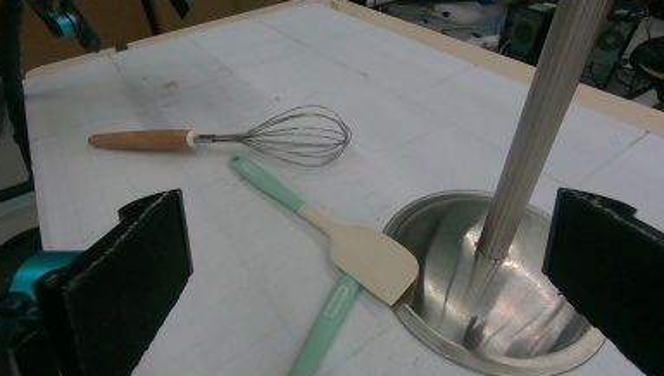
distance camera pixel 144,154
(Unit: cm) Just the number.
37.6
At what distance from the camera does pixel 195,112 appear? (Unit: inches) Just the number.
17.0
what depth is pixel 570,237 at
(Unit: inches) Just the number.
3.2
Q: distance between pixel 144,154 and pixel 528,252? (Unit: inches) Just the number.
14.0
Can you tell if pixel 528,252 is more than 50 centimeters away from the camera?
no
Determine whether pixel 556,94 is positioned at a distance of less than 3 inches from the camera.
no
